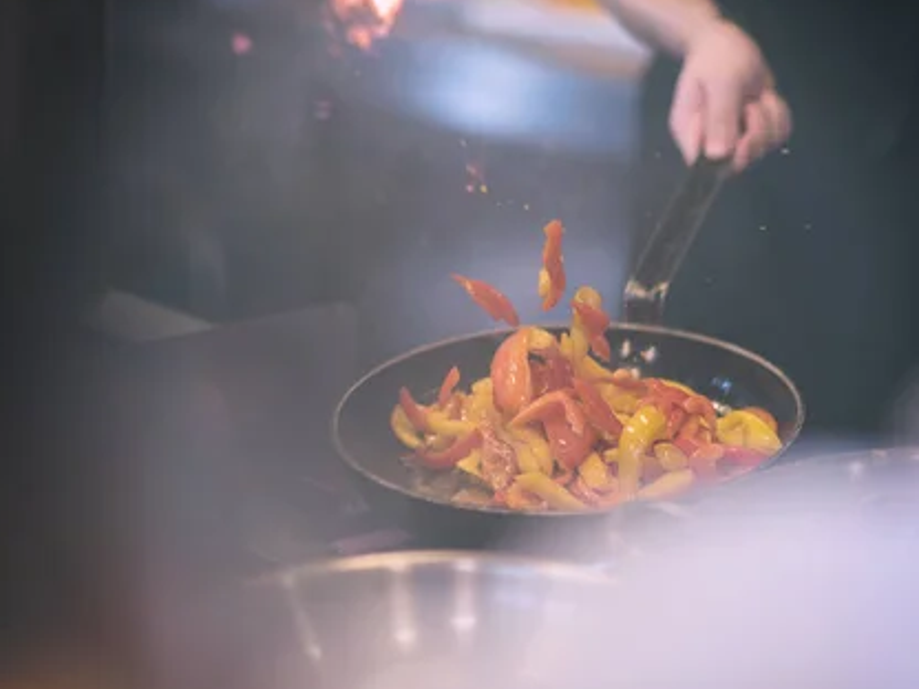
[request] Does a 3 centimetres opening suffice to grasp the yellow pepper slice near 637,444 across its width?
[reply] yes
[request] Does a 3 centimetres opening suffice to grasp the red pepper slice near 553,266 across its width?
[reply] yes
